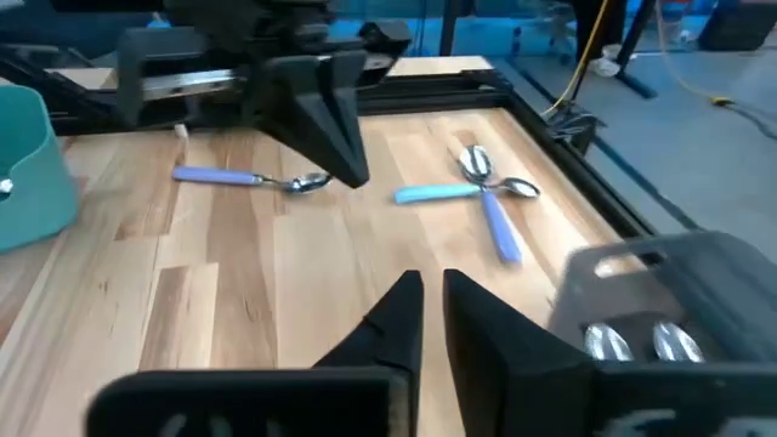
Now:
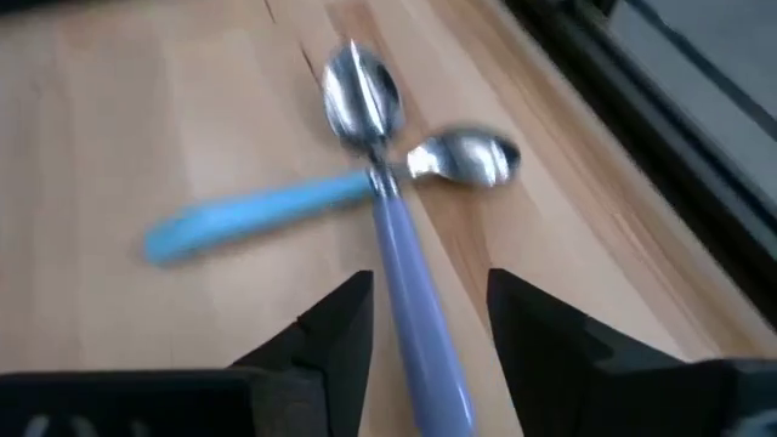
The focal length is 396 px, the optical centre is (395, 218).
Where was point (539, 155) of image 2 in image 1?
[547, 192]
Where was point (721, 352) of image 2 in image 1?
[616, 258]
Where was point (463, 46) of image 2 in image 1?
[515, 153]
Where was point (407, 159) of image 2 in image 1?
[494, 184]
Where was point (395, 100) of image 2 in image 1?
[489, 164]
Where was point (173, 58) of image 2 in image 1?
[390, 141]
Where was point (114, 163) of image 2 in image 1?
[373, 172]
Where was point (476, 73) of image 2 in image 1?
[521, 163]
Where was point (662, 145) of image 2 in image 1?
[596, 191]
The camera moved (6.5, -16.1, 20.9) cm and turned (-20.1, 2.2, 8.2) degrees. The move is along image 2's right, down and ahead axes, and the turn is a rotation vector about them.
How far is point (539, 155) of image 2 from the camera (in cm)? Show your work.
Match in image 1: (547, 192)
Lens distortion: small
Without the rotation = (547, 192) rotated by (20.1, -2.2, -8.2) degrees = (528, 22)
Parallax in y = 22 - 155 = -133 px
Pixels from centre = 22 - 218 = -196 px
Depth = (focal length * move down - pixels from centre * move ahead) / parallax = (396 * (-16.1) - (-196) * 20.9) / (-133) = (-6375.6 - (-4096.4)) / (-133) = -2279.2 / (-133) = 17.1 cm
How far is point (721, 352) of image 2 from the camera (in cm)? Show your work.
Match in image 1: (616, 258)
Lens distortion: small
Without the rotation = (616, 258) rotated by (20.1, -2.2, -8.2) degrees = (598, 86)
Parallax in y = 86 - 352 = -266 px
Pixels from centre = 86 - 218 = -132 px
Depth = (focal length * move down - pixels from centre * move ahead) / parallax = (396 * (-16.1) - (-132) * 20.9) / (-266) = (-6375.6 - (-2758.8)) / (-266) = -3616.8 / (-266) = 13.6 cm
